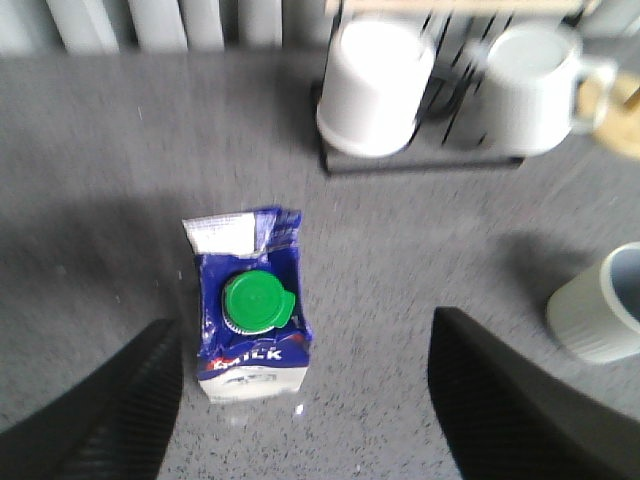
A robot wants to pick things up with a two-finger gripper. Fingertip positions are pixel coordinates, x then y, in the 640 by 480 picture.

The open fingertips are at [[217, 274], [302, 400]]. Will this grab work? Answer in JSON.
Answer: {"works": false, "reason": "finger_hits_object"}

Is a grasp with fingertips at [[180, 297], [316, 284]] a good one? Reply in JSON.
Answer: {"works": true}

